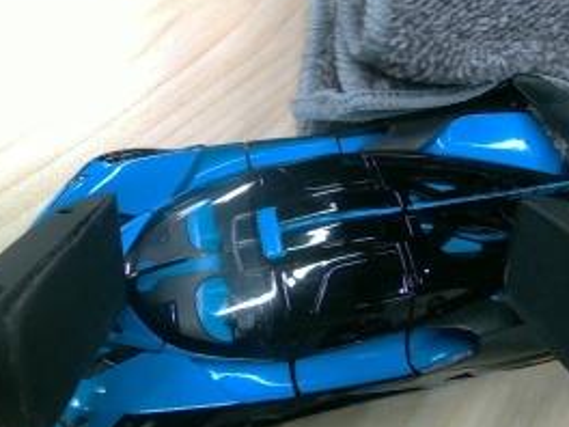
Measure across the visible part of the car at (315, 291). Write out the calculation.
Actual size: about 6.3 cm
Endpoints: (289, 139), (335, 407)
Size in the image = sqrt((335 - 289)^2 + (407 - 139)^2) = 272 px
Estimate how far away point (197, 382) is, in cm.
8.9
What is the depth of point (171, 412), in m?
0.085
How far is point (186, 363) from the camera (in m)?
0.091
